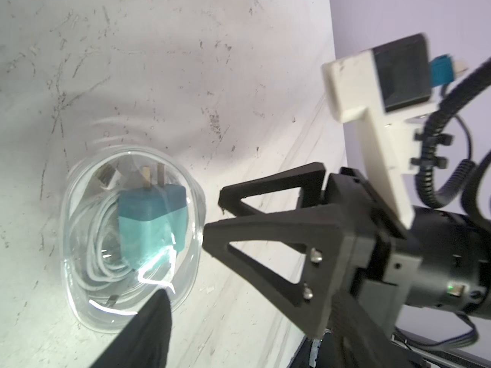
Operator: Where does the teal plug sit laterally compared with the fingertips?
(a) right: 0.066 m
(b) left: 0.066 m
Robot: b
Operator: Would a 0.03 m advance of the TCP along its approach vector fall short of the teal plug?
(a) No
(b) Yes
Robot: b
